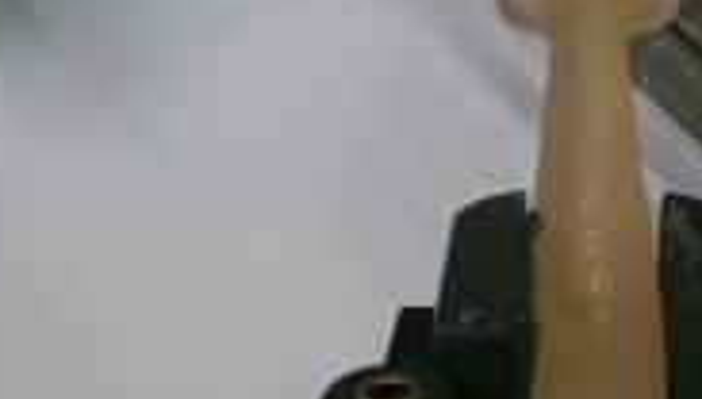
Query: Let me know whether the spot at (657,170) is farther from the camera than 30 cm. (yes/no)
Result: No
